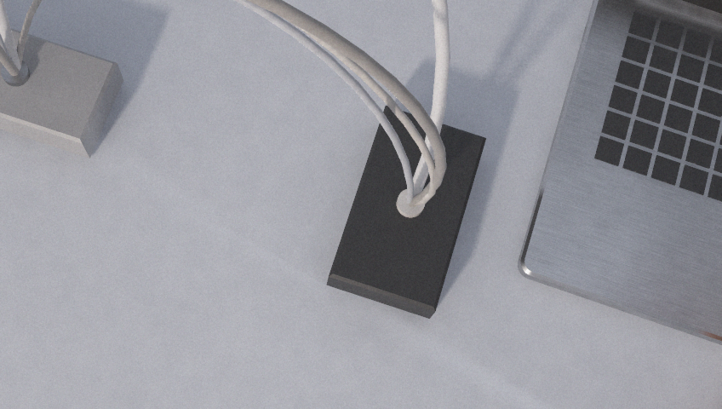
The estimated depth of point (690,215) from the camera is 61.5 cm.
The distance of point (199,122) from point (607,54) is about 27.1 cm.
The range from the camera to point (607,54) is 64.4 cm.
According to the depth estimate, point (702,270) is 60.5 cm from the camera.
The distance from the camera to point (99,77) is 59.1 cm.
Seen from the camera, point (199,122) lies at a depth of 61.9 cm.
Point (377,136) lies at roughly 59.8 cm from the camera.
